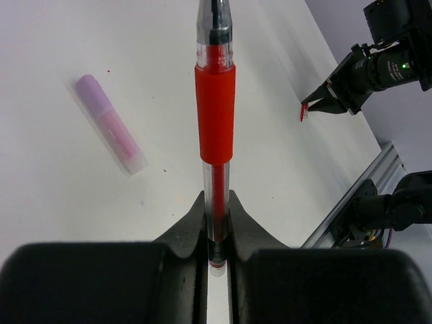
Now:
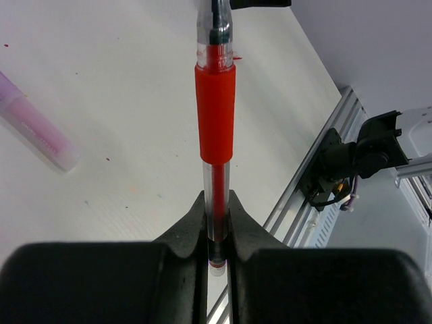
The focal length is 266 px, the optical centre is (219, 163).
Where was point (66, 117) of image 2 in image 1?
[139, 130]
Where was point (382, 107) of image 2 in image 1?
[424, 167]
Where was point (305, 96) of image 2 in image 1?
[344, 145]
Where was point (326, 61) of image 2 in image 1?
[368, 115]
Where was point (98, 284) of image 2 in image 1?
on the gripper
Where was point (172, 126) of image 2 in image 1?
hidden
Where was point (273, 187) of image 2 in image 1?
[304, 225]
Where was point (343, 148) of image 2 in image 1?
[379, 198]
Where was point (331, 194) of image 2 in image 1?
[362, 242]
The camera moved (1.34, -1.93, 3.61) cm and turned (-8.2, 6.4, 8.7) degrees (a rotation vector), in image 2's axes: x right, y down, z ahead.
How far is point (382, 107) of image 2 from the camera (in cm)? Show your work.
Same point in image 1: (424, 167)
Lens distortion: small
With the camera's turn undone = (424, 167) rotated by (8.2, -6.4, -8.7) degrees = (379, 103)
Disparity in y = 103 - 107 = -4 px, too small to triangulate
Depth by eye ≈ 70.1 cm
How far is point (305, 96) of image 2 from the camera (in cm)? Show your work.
Same point in image 1: (344, 145)
Lens distortion: small
With the camera's turn undone = (344, 145) rotated by (8.2, -6.4, -8.7) degrees = (305, 92)
Disparity in y = 92 - 96 = -4 px, too small to triangulate
Depth by eye ≈ 55.4 cm
